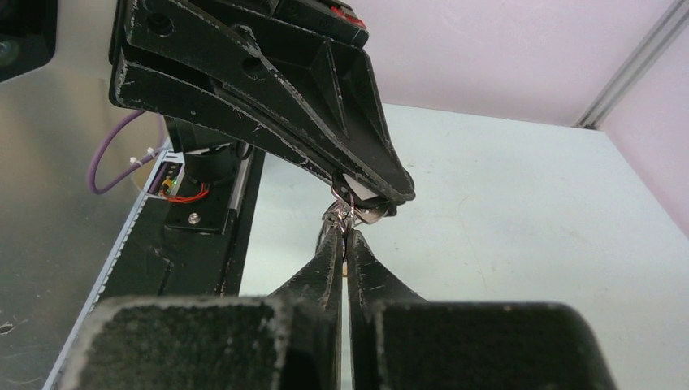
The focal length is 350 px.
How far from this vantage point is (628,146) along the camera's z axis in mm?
702

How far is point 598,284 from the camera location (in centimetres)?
48.4

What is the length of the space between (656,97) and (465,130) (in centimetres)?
36.3

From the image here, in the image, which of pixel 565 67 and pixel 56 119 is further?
pixel 565 67

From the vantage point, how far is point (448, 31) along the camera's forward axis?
656 millimetres

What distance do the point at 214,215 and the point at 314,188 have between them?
5.73 inches

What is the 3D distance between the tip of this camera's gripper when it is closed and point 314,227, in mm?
328

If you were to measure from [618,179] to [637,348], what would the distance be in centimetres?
34.3

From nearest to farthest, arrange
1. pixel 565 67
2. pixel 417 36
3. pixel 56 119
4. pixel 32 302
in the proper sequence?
1. pixel 32 302
2. pixel 56 119
3. pixel 417 36
4. pixel 565 67

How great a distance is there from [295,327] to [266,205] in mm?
466

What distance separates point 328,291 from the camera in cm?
8.2

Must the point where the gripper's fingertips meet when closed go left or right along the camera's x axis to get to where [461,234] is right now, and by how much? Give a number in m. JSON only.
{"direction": "right", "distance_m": 0.166}

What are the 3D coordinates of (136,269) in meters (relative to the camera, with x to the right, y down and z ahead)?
(-0.239, 0.083, 0.393)

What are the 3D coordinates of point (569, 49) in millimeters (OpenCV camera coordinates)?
(436, -289, 679)

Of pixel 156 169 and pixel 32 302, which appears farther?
pixel 156 169

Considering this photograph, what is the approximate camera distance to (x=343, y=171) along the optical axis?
14.5cm

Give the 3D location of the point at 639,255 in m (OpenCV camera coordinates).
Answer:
(0.449, 0.091, 0.532)

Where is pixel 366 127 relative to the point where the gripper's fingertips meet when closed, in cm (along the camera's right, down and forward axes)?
(0.9, -4.9, 1.1)

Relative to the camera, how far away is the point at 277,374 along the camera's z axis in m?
0.030

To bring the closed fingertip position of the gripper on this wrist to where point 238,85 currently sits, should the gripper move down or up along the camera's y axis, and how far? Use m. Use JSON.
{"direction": "up", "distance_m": 0.059}

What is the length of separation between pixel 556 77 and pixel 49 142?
3.002 ft

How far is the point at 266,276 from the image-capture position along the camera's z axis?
0.418 metres

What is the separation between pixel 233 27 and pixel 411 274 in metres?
0.380

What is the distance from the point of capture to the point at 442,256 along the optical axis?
0.477m

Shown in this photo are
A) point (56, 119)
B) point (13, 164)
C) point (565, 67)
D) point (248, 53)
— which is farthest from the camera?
point (565, 67)

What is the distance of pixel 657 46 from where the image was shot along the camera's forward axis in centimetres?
65.0

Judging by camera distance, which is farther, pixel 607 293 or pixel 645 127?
pixel 645 127
